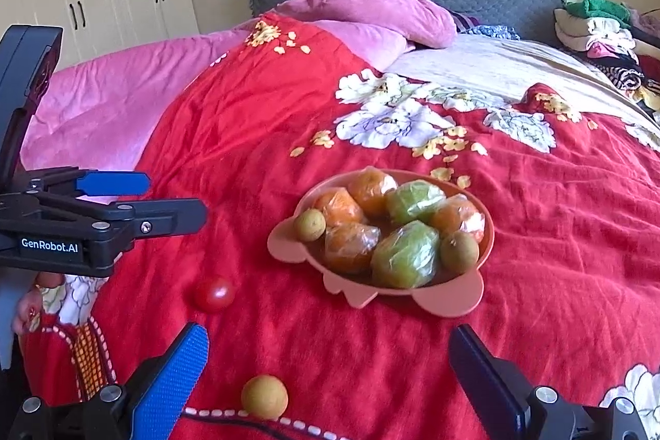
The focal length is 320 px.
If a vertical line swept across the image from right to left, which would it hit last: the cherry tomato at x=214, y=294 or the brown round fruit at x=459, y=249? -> the cherry tomato
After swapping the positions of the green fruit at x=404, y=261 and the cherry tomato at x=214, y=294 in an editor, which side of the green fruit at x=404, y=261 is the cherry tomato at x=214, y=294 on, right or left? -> right
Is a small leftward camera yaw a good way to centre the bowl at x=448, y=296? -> no
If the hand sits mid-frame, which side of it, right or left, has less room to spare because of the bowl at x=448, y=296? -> right
